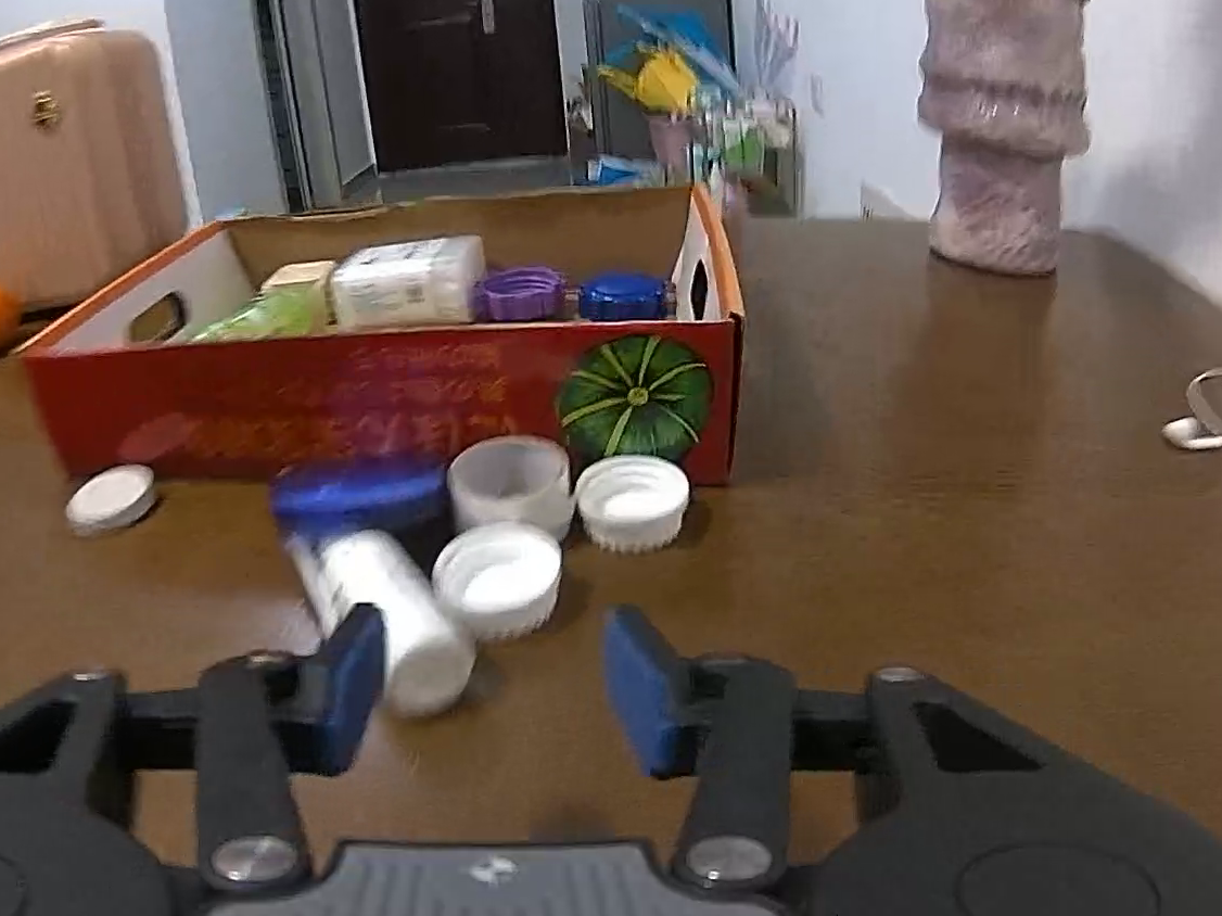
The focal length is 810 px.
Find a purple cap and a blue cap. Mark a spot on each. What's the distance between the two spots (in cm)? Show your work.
Purple cap: pixel (526, 292), depth ≈ 47.3 cm
Blue cap: pixel (611, 297), depth ≈ 45.9 cm
Gap across the image ≈ 4.8 cm
Depth gap = 47.3 - 45.9 = 1.4 cm
Distance = sqrt(gap across the image^2 + depth gap^2) = sqrt(4.8^2 + 1.4^2) = 5.0 cm
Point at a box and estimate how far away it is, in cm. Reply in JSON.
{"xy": [647, 385], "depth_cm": 29.5}
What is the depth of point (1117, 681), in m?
0.191
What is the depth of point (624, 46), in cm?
267.7
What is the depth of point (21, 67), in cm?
52.0
